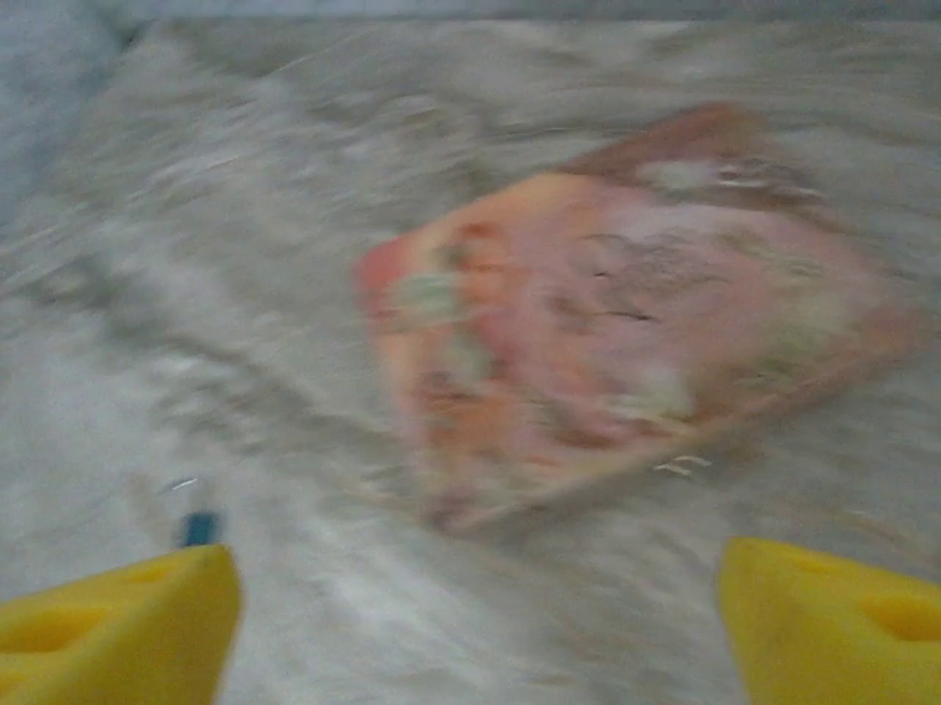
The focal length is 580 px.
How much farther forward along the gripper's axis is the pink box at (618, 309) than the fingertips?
20.4cm
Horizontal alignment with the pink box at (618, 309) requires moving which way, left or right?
right
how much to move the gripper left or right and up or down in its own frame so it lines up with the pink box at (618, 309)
right by 7.4cm / down by 3.3cm
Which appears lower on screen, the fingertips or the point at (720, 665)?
the point at (720, 665)
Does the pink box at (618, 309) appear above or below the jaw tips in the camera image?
above
